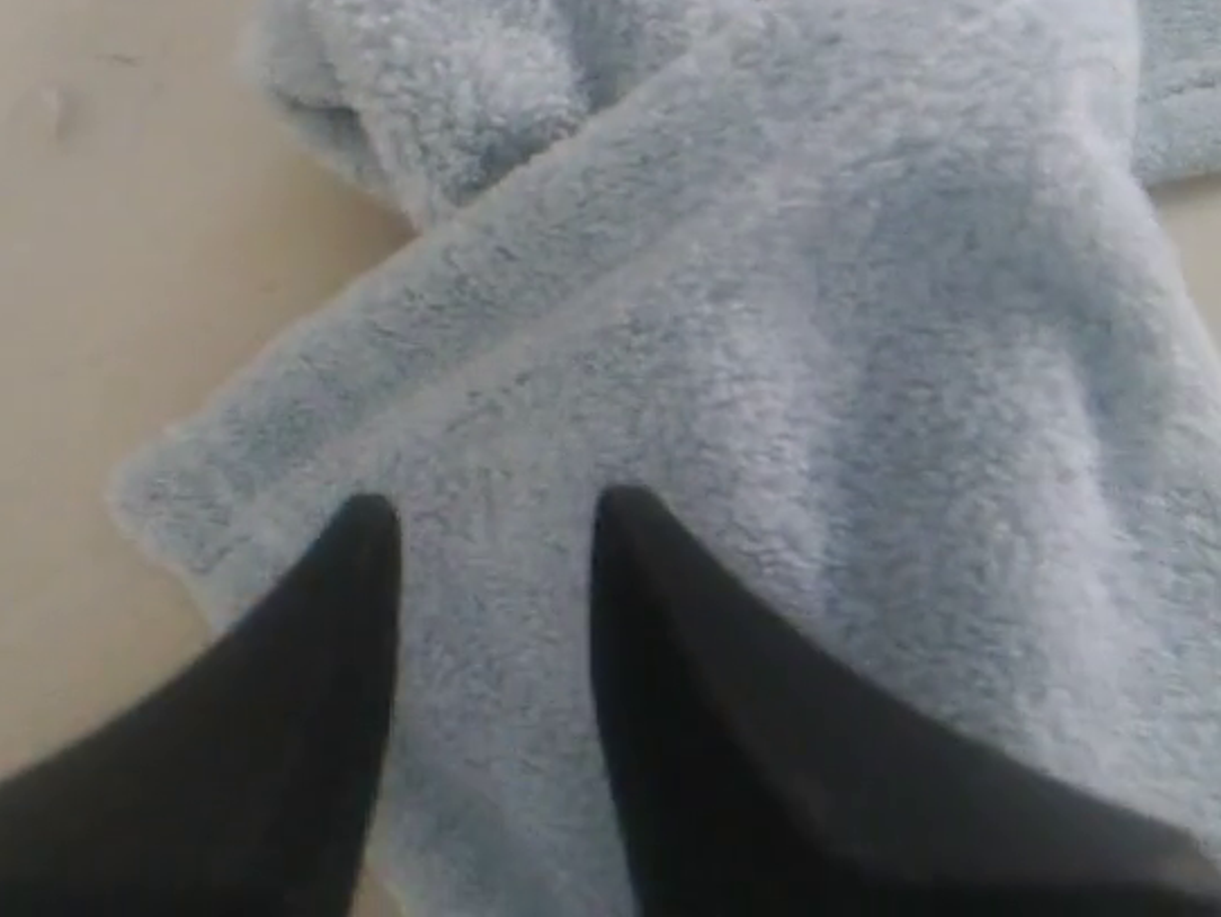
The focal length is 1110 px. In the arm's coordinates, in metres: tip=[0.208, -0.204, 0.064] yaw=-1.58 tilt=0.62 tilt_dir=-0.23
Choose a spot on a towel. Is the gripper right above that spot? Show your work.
Towel: at (812, 264)
Spot straight below the gripper: (451, 615)
Gap right in the picture ≈ 0.050 m
Gap up in the picture ≈ 0.050 m
Picture right, in the arm's axes = (cos(yaw), sin(yaw)) = (cos(-1.58), sin(-1.58)) = (-0.009, -1.000)
Picture up, in the arm's axes = (-sin(yaw), cos(yaw)) = (1.000, -0.009)
Move = gap right × picture right + gap up × picture up = 0.050 × (-0.009, -1.000) + 0.050 × (1.000, -0.009) = (0.050, -0.050) m
Target = tip + move = (0.208, -0.204) + (0.050, -0.050) = (0.258, -0.254) m
Length of the move = √(0.050² + (-0.050)²) = 0.071 m
Lined up (within 0.02 m)? 0.071 ≥ 0.02, so no
